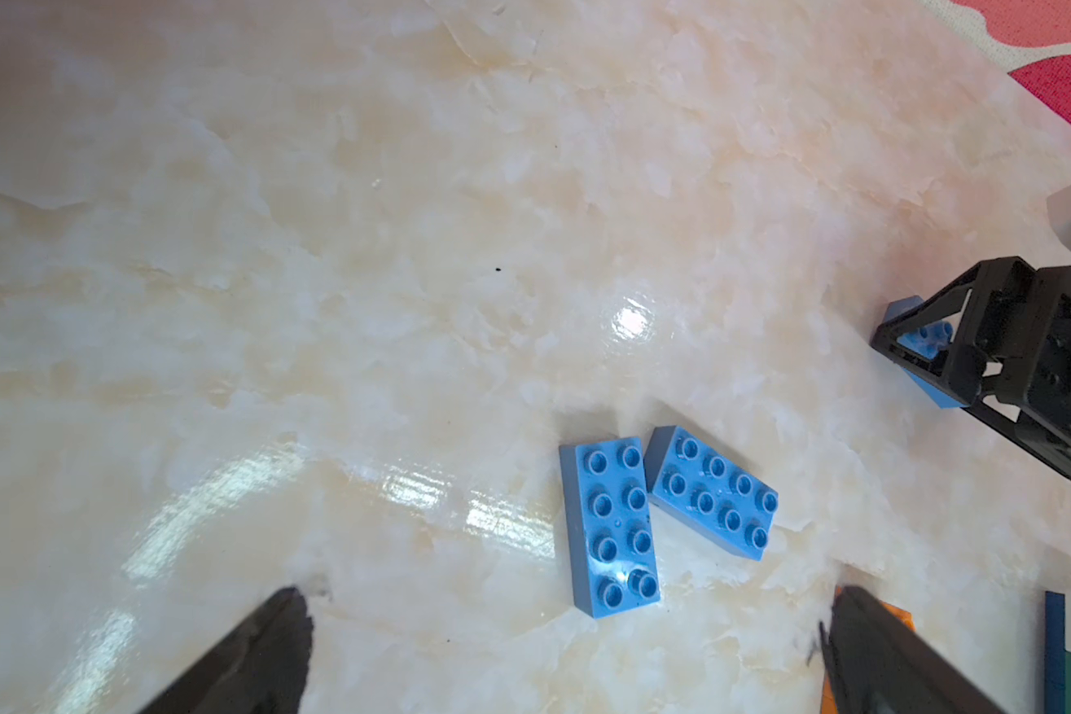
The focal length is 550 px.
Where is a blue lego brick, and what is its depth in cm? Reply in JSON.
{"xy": [613, 571], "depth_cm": 22.3}
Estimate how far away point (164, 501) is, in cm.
18.8
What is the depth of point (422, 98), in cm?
26.0
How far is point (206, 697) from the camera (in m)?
0.068
